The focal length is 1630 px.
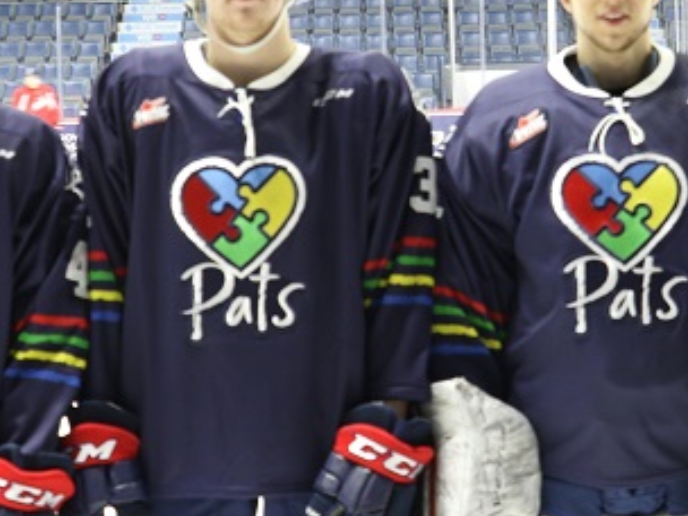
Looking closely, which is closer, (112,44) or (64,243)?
(64,243)

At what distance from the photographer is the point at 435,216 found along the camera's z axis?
2456mm

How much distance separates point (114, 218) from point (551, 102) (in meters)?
0.67

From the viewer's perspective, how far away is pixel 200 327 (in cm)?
241

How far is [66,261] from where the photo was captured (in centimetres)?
243

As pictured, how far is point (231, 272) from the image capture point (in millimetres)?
2409

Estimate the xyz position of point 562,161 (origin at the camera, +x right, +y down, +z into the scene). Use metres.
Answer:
(0.32, -0.14, 2.34)

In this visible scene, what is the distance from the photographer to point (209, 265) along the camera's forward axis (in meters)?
2.41

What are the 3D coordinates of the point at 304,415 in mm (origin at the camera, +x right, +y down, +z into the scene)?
(-58, 234, 2424)

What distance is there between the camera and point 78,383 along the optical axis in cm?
241

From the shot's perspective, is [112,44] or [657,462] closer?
[657,462]

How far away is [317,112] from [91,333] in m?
0.47

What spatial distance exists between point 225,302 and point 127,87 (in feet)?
1.18

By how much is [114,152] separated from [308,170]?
0.29m

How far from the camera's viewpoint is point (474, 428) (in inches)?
92.3

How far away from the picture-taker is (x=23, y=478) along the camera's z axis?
2.33 m

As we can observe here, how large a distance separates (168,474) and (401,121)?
2.08ft

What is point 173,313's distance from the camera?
95.3 inches

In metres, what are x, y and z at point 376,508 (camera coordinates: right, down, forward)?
(0.05, 0.36, 2.32)

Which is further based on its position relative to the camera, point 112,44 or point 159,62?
point 112,44

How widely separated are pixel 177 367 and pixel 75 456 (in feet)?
0.63
